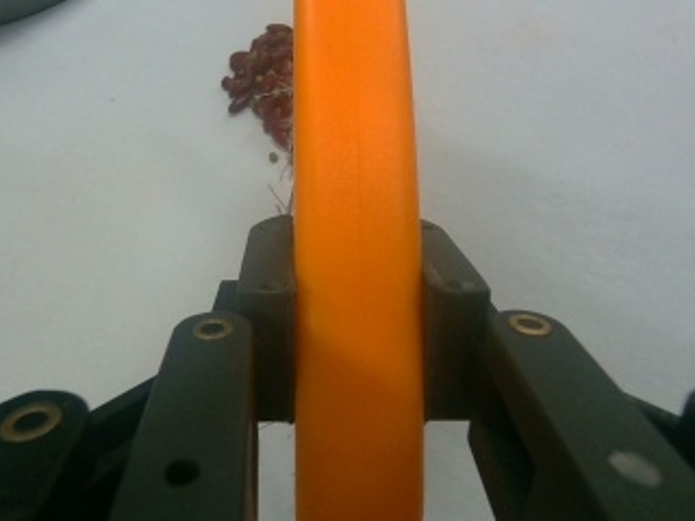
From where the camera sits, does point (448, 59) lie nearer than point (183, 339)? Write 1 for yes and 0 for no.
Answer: 0
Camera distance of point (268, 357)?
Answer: 7.6 cm
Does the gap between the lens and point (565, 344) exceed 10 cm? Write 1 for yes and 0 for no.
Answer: 0
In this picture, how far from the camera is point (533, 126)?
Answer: 22.0 cm
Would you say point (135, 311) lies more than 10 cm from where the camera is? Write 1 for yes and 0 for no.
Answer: 1
